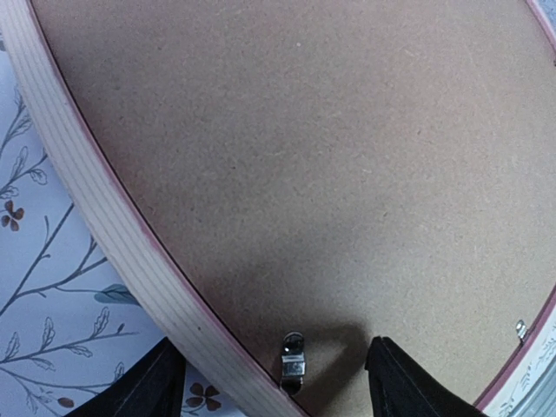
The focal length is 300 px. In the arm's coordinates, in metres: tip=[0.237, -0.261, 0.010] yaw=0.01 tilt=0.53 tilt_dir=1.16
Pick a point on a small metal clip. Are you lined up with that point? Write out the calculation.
Small metal clip: pixel (294, 342)
Spot straight below the gripper: (276, 354)
Offset right in the picture: about 0.005 m
Offset up in the picture: about 0.005 m
Picture right, in the arm's axes = (cos(yaw), sin(yaw)) = (cos(0.01), sin(0.01)) = (1.000, 0.010)
Picture up, in the arm's axes = (-sin(yaw), cos(yaw)) = (-0.010, 1.000)
Move = offset right * picture right + offset up * picture up = 0.005 * (1.000, 0.010) + 0.005 * (-0.010, 1.000) = (0.005, 0.005) m
Goal = tip + move = (0.237, -0.261) + (0.005, 0.005) = (0.242, -0.256) m
Length of the move = sqrt(0.005^2 + 0.005^2) = 0.007 m
Lined up (within 0.02 m)? 0.007 < 0.02, so yes
